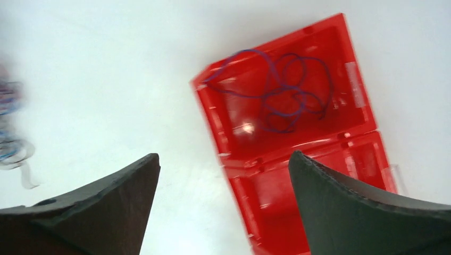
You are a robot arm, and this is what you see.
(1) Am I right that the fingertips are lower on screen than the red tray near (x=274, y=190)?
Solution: No
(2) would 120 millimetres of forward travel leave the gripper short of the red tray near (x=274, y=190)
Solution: No
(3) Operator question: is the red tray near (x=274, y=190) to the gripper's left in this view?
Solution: No
